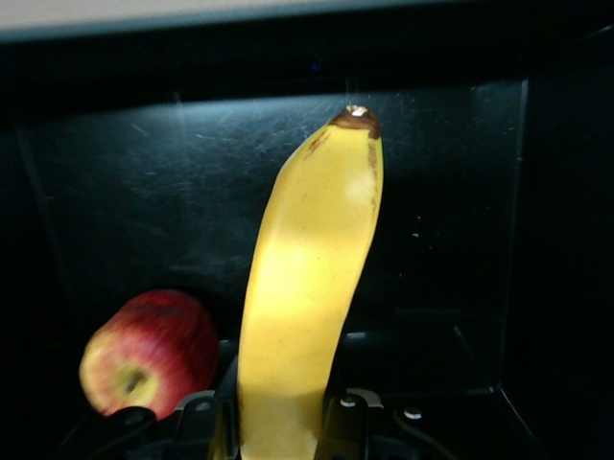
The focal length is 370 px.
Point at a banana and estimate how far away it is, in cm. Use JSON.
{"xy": [312, 278], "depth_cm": 10.7}
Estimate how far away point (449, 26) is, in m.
0.139
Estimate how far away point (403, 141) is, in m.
0.220
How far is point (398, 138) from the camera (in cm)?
22.0
